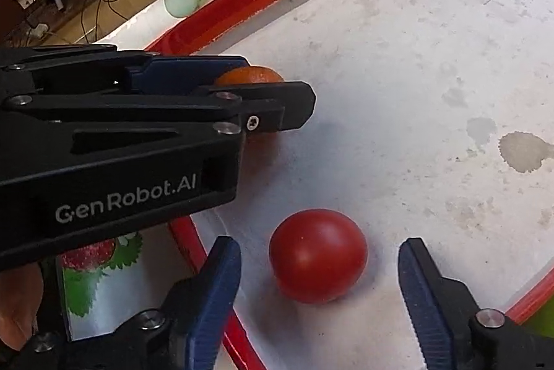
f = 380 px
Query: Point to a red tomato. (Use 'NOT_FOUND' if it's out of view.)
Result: (318, 255)
